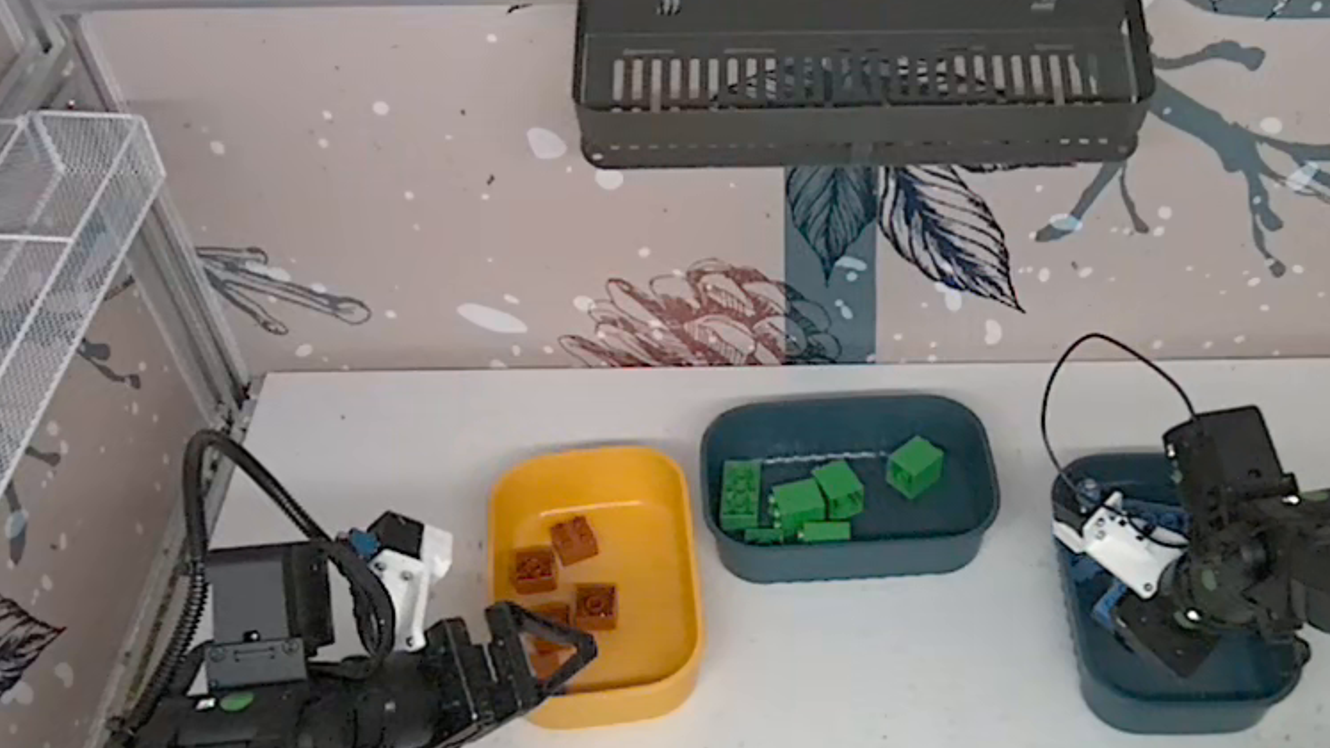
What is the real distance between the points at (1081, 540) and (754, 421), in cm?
33.6
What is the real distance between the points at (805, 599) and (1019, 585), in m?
0.184
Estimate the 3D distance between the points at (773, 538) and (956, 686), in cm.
19.8
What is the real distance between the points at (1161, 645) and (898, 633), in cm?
24.6
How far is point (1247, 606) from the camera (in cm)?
79.8
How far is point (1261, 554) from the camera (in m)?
0.727
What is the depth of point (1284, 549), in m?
0.709
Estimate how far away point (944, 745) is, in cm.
99.0
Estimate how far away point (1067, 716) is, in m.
1.007
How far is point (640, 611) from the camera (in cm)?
107.5
